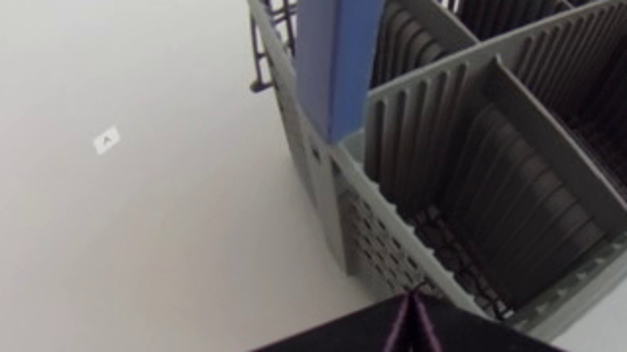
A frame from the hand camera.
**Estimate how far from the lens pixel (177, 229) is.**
9.3 in

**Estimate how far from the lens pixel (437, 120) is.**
6.5 in

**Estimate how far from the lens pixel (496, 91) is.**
6.3 in

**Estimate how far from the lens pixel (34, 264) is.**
9.2 in

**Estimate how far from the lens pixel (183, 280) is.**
8.7 in

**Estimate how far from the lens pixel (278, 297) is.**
8.3 in

